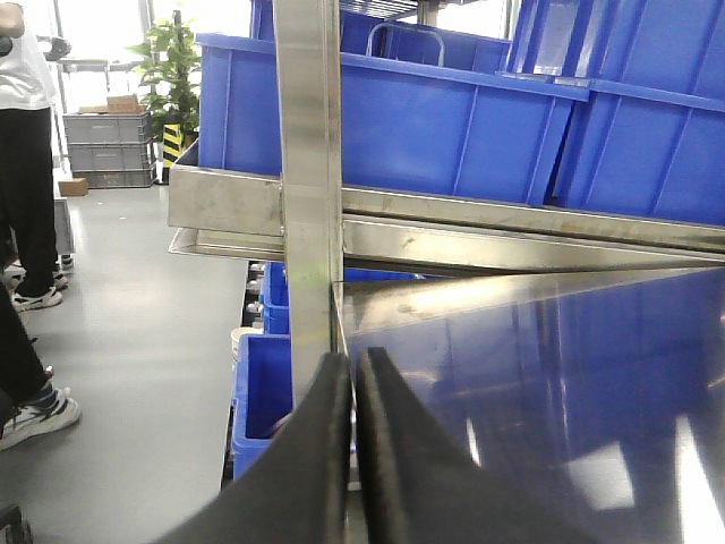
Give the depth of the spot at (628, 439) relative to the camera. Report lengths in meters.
0.356 m
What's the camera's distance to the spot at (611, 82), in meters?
0.691 m
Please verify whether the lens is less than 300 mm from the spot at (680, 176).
no
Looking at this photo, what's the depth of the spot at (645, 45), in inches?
27.0 in
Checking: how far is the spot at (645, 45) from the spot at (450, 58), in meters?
0.479 m
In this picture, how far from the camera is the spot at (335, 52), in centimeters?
56.8 cm
